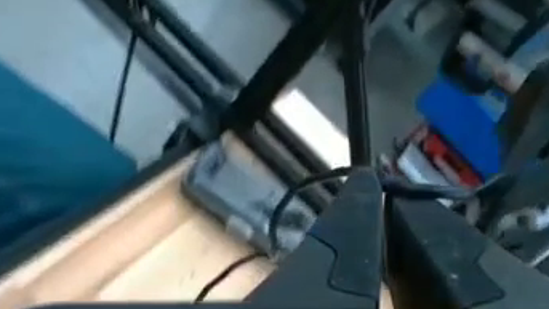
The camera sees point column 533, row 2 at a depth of 266.0 cm.
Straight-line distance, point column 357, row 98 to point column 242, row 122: 15.9 cm.
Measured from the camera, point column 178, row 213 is 54.6 cm away.
